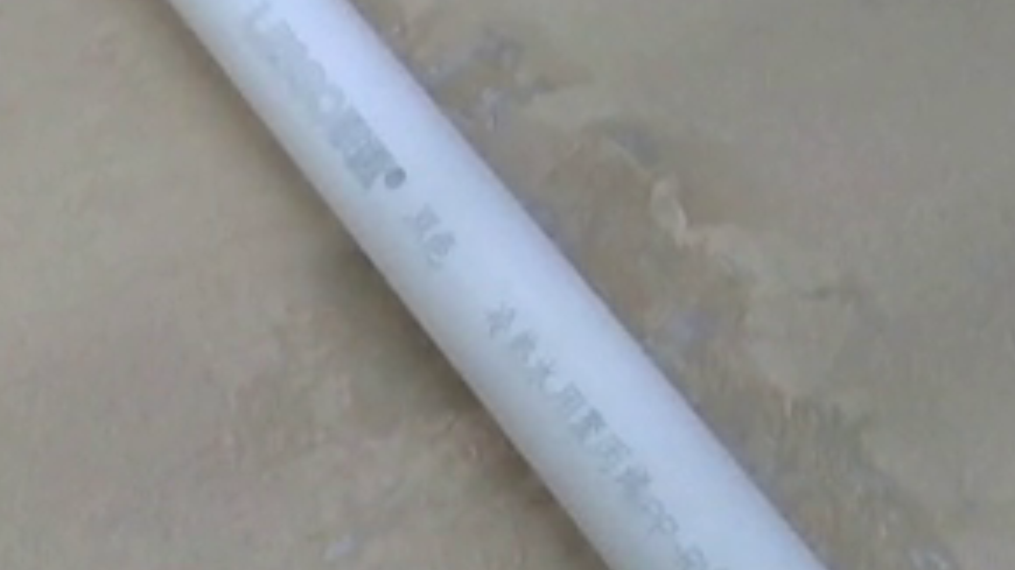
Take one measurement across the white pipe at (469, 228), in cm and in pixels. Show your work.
Actual size ≈ 2.3 cm
Endpoints: (397, 289), (510, 195)
Apparent size = √((510 − 397)² + (289 − 195)²) = 147 px
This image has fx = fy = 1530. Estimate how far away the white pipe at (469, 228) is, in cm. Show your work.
Depth = focal length × actual size / apparent size = 1530 × 2.3 / 147 = 23.9 cm
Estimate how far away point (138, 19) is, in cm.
29.2
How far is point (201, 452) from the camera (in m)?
0.25
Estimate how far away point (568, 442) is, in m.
0.23
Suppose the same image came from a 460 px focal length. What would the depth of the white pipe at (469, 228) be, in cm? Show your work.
Depth = focal length × actual size / apparent size = 460 × 2.3 / 147 = 7.2 cm
